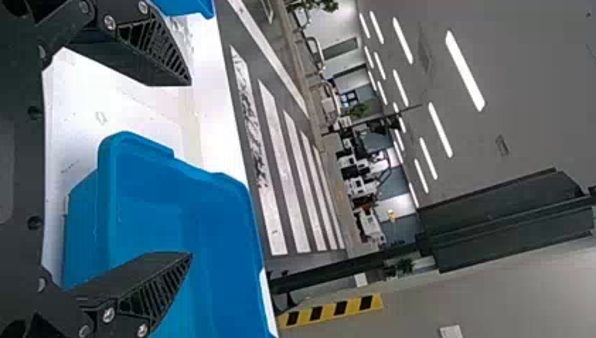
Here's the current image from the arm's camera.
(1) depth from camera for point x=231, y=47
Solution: 3337 millimeters.
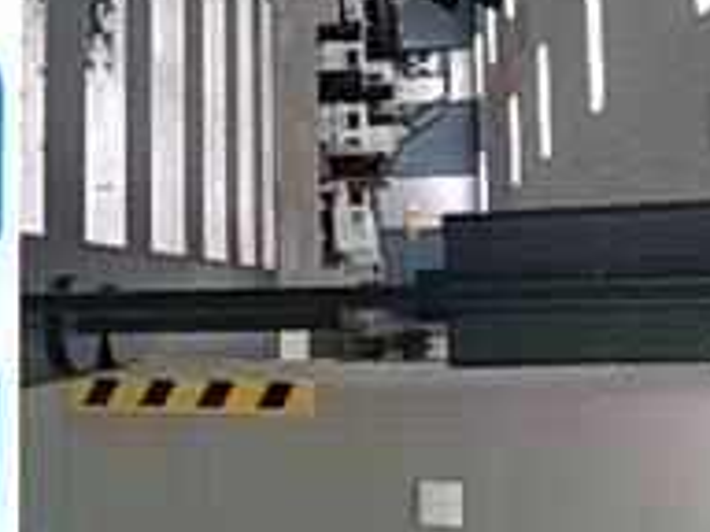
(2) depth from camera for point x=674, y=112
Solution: 5053 millimeters.
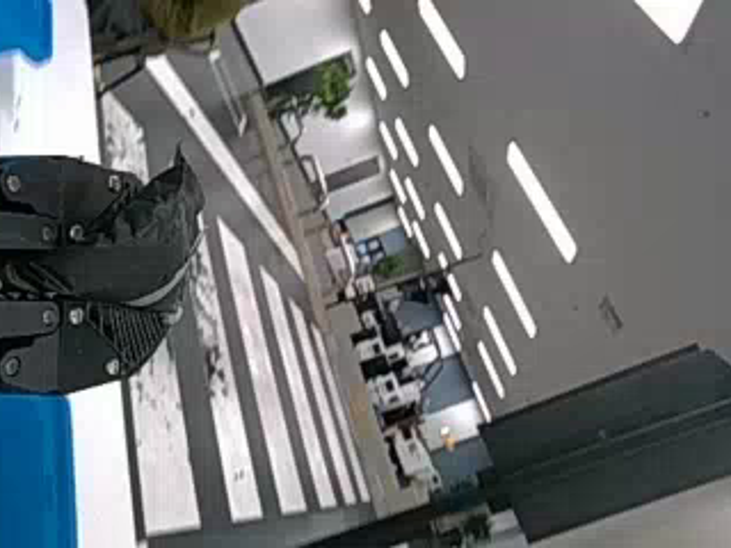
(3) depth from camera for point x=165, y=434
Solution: 1980 millimeters.
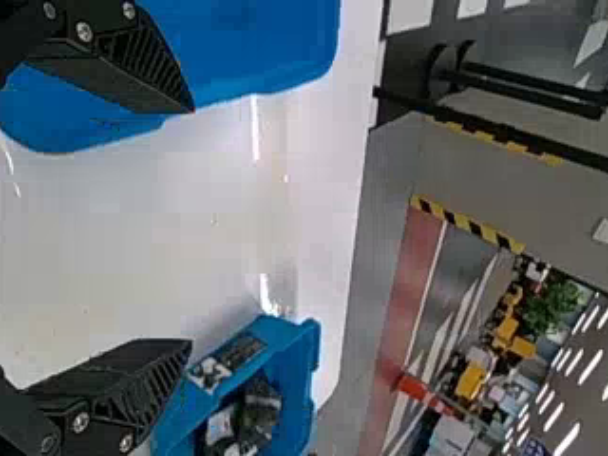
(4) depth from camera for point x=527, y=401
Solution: 9379 millimeters.
